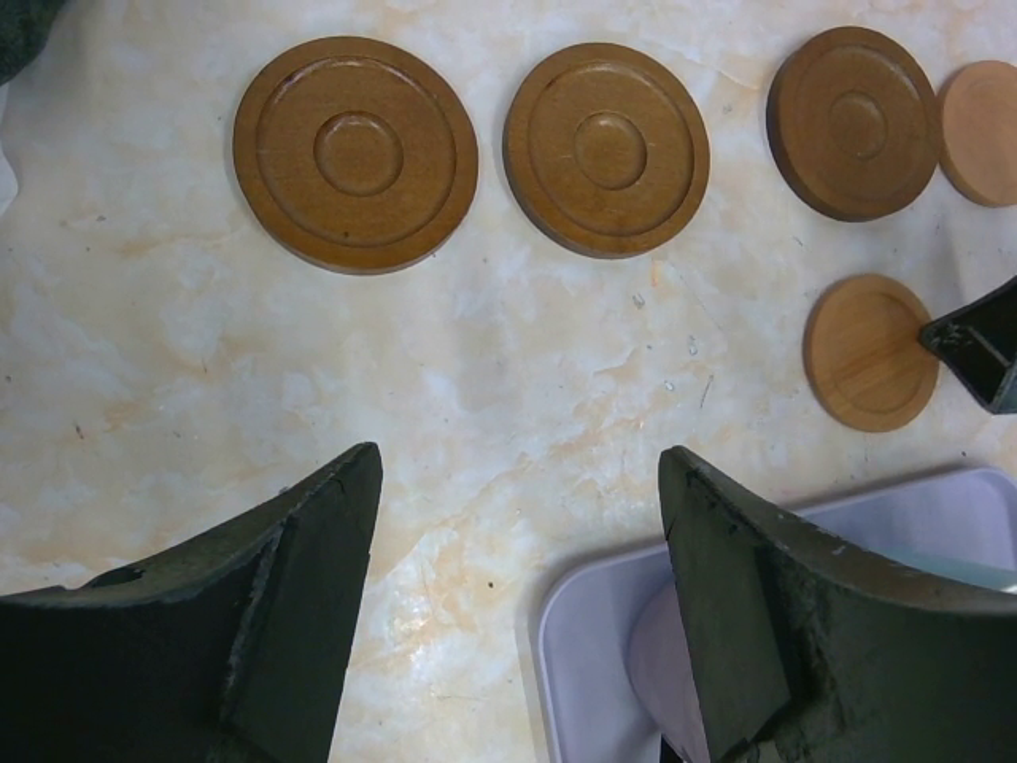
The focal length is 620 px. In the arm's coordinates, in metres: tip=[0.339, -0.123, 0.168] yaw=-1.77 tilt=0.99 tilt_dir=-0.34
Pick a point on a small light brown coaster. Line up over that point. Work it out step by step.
Small light brown coaster: pixel (870, 372)
Where the gripper would land: (454, 456)
Offset right in the picture ≈ 0.233 m
Offset up in the picture ≈ 0.046 m
Picture right, in the arm's axes = (cos(yaw), sin(yaw)) = (cos(-1.77), sin(-1.77)) = (-0.198, -0.980)
Picture up, in the arm's axes = (-sin(yaw), cos(yaw)) = (0.980, -0.198)
Move = offset right · picture right + offset up · picture up = 0.233 · (-0.198, -0.980) + 0.046 · (0.980, -0.198) = (-0.001, -0.237) m
New position = tip + move = (0.339, -0.123) + (-0.001, -0.237) = (0.338, -0.360) m
Distance to move = √((-0.001)² + (-0.237)²) = 0.237 m
Lined up before the move (within 0.02 m)? 0.237 ≥ 0.02, so no
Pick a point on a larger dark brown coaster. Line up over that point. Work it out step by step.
Larger dark brown coaster: pixel (852, 112)
Where the gripper would land: (454, 456)
Offset right in the picture ≈ 0.222 m
Offset up in the picture ≈ 0.194 m
Picture right, in the arm's axes = (cos(yaw), sin(yaw)) = (cos(-1.77), sin(-1.77)) = (-0.198, -0.980)
Picture up, in the arm's axes = (-sin(yaw), cos(yaw)) = (0.980, -0.198)
Move = offset right · picture right + offset up · picture up = 0.222 · (-0.198, -0.980) + 0.194 · (0.980, -0.198) = (0.146, -0.256) m
New position = tip + move = (0.339, -0.123) + (0.146, -0.256) = (0.485, -0.379) m
Distance to move = √(0.146² + (-0.256)²) = 0.295 m
Lined up before the move (within 0.02 m)? 0.295 ≥ 0.02, so no
